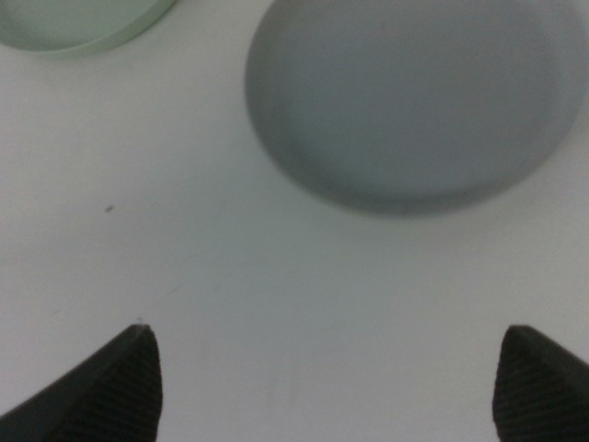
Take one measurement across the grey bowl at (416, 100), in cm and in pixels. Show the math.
Physical size: about 17.9 cm
Edge pixels: (247, 107), (579, 107)
Size in the image = 579 - 247 = 332 px
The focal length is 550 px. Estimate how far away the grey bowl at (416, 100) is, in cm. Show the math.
Distance = focal length * physical size / size in the image = 550 * 17.9 / 332 = 29.7 cm
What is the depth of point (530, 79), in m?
0.302
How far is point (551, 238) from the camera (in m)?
0.272
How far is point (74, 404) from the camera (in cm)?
8.4
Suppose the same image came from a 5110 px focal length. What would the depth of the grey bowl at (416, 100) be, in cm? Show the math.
Distance = focal length * physical size / size in the image = 5110 * 17.9 / 332 = 275.5 cm
